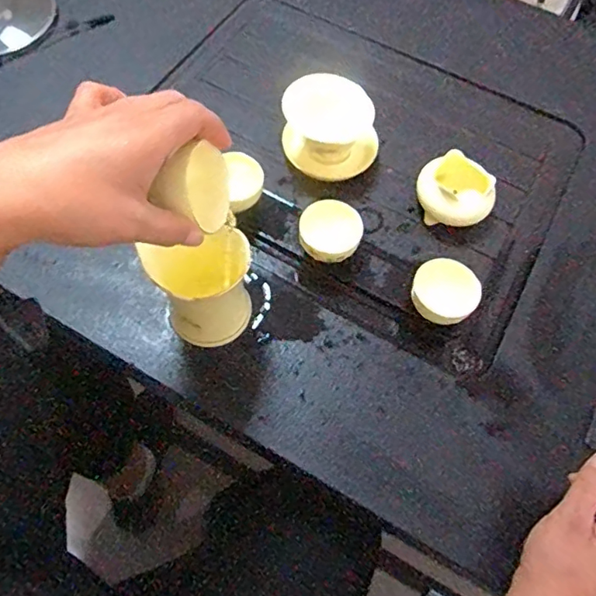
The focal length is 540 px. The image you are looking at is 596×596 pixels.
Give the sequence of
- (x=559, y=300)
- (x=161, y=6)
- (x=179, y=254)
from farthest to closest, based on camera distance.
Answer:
(x=161, y=6) > (x=559, y=300) > (x=179, y=254)

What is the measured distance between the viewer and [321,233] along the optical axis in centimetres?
51.1

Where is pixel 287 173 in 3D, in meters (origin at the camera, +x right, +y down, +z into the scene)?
(-0.011, -0.136, 0.586)

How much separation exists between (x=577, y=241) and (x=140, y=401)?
0.51 meters

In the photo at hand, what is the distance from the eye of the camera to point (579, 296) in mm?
533

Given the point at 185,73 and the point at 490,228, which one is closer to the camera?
the point at 490,228

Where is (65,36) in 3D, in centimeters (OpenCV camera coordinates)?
(-28.8, -32.4, 66.5)

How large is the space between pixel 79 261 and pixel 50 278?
0.100ft

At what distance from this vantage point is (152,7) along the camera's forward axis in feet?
2.27

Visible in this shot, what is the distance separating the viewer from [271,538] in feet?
1.86

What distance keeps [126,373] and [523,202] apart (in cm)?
48.6

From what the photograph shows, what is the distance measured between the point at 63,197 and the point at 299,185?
0.35 meters

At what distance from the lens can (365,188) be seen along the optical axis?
0.58m

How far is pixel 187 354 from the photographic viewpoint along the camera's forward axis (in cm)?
49.0

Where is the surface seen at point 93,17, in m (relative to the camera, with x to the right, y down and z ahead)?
(-0.258, -0.354, 0.679)

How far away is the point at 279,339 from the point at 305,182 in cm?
18.6

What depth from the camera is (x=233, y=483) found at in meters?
0.60

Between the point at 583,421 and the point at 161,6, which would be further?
the point at 161,6

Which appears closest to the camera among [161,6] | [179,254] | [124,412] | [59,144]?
[59,144]

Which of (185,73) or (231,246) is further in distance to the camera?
(185,73)

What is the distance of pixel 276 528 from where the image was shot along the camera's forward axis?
57.0cm

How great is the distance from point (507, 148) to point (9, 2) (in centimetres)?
63.3

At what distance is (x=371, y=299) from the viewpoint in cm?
52.6
